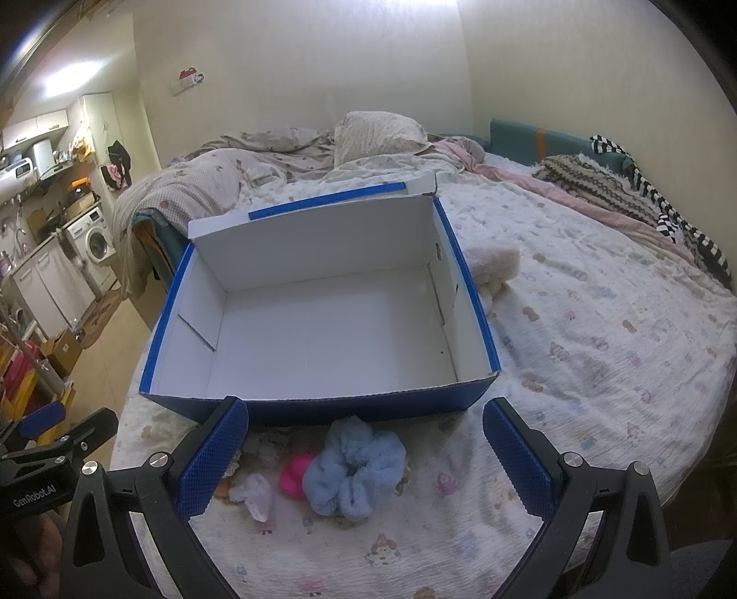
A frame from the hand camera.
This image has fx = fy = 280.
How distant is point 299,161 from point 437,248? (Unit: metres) Close to 1.272m.
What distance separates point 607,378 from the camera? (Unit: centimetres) That's 25.6cm.
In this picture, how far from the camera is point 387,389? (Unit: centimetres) I'd say 31.6cm.
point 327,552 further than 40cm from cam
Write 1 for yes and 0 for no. 0
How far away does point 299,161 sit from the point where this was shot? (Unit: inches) Roughly 51.1in from the viewpoint.
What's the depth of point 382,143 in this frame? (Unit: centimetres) Looks like 106.0cm.
